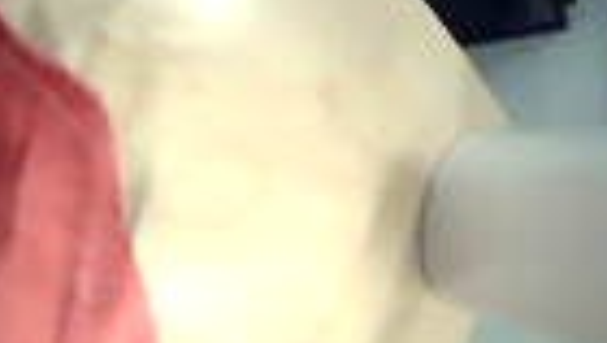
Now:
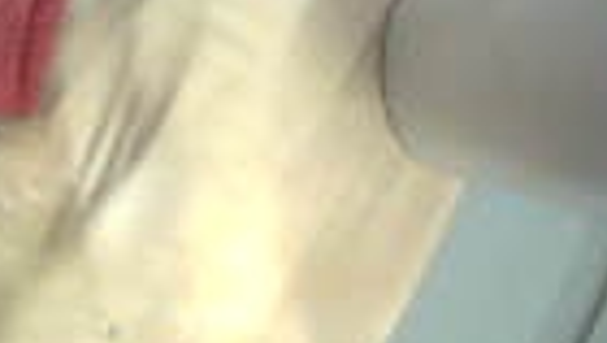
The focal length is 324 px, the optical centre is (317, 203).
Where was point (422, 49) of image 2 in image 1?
[457, 251]
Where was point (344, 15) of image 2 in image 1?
[392, 228]
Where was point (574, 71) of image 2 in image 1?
[576, 290]
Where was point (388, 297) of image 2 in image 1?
out of view
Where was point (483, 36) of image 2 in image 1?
[508, 254]
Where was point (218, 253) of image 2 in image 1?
out of view
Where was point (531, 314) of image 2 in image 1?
out of view
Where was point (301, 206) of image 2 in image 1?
out of view
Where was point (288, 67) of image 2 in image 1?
[357, 290]
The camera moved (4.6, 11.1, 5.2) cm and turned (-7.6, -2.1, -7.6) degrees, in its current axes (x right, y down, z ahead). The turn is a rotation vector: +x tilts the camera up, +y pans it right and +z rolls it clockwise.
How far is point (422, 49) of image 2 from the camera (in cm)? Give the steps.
Same point in image 1: (457, 251)
Lens distortion: too large to triangulate
Depth ≈ 17.7 cm
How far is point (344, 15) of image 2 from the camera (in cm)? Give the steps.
Same point in image 1: (392, 228)
Lens distortion: too large to triangulate
Depth ≈ 18.3 cm
